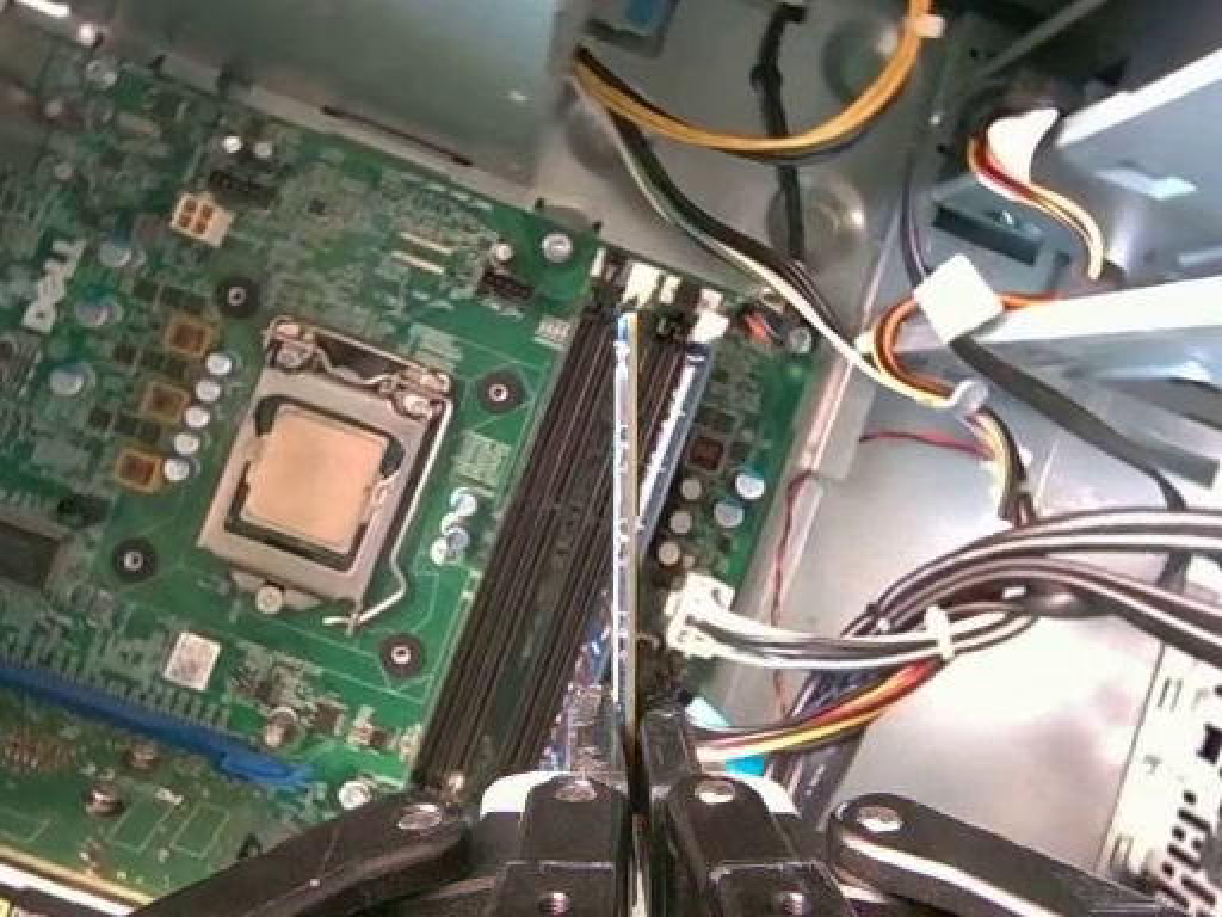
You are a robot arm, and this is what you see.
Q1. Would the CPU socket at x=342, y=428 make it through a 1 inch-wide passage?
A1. no

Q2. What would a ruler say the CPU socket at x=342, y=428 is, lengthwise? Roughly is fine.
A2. It measures roughly 3 inches.

